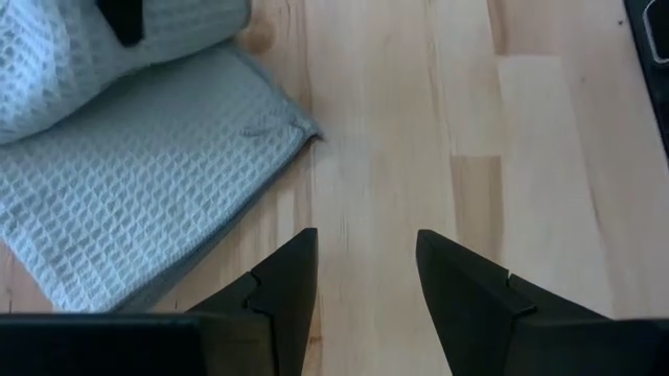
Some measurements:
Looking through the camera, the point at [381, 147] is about 8.1 in away.
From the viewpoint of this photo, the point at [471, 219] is 7.8 in away.
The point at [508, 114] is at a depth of 8.4 in.
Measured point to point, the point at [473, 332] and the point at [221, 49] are 8.4 in apart.
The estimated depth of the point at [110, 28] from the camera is 6.4 in.
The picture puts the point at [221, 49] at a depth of 8.5 in.
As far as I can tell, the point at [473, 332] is 2.8 in from the camera.
